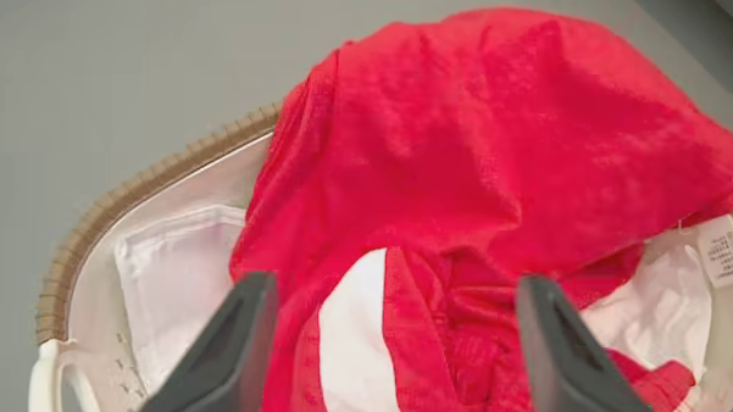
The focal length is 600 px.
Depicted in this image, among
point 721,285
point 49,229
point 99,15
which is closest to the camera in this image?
point 721,285

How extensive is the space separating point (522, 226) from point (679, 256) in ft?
0.271

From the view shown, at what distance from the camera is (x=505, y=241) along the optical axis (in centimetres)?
32.4

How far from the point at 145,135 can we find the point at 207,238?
0.754 feet

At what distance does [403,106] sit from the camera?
329 millimetres

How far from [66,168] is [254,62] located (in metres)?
0.193

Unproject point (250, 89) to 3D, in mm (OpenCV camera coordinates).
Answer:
(-104, -104, 566)

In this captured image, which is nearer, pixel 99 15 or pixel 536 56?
pixel 536 56

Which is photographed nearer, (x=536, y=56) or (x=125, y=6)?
(x=536, y=56)

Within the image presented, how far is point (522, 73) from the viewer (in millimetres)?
327

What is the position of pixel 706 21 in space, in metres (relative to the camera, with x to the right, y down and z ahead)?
(0.332, -0.179, 0.594)

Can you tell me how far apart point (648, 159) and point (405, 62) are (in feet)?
0.437

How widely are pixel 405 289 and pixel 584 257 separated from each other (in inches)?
4.05

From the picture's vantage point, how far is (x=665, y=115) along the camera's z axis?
0.952 ft

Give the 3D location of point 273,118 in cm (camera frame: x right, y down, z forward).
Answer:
(-4.9, -4.6, 33.3)

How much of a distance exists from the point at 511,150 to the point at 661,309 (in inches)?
4.73

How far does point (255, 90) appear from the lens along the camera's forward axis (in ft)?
1.856

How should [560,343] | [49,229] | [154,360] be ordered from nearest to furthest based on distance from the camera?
[560,343], [154,360], [49,229]

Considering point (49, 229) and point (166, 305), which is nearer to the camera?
point (166, 305)

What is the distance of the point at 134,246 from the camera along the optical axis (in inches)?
12.71

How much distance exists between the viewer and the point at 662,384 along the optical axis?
0.272 metres

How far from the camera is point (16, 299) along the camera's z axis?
0.465 metres

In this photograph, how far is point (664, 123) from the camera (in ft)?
0.954
